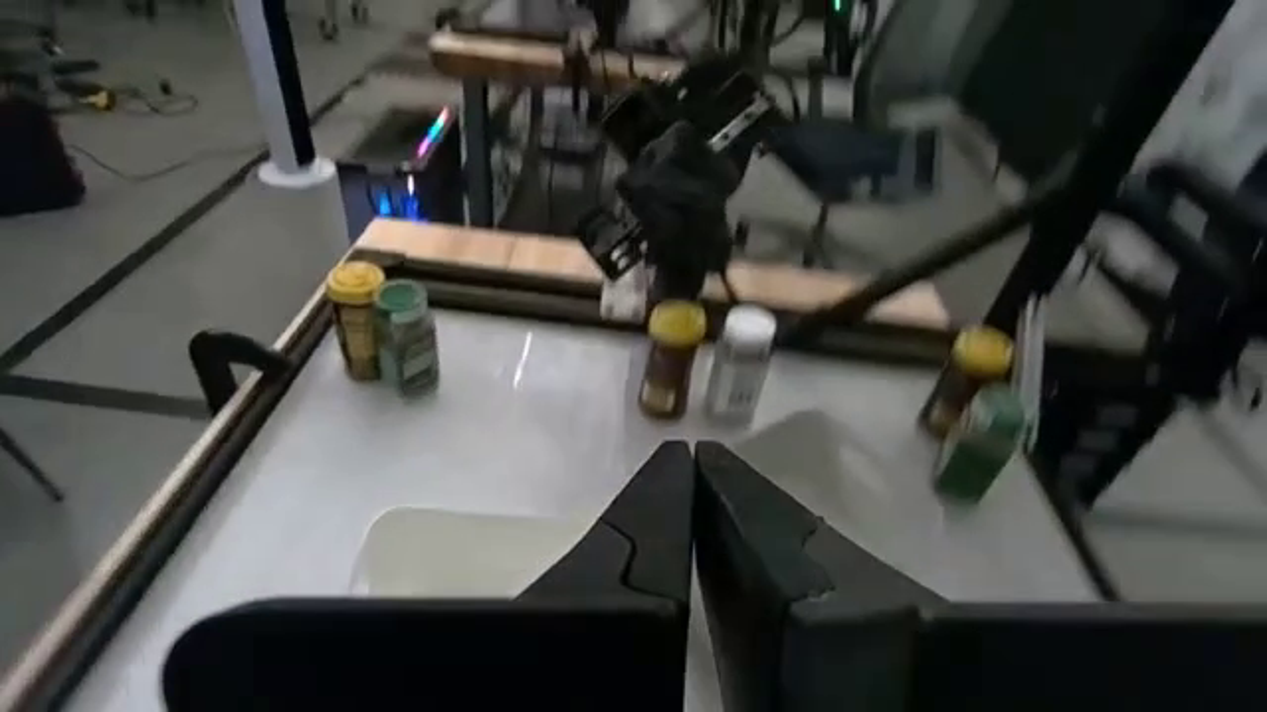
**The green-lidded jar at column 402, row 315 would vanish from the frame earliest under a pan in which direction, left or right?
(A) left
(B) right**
(B)

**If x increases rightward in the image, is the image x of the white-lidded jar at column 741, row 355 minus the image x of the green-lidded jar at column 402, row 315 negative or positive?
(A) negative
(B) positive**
(B)

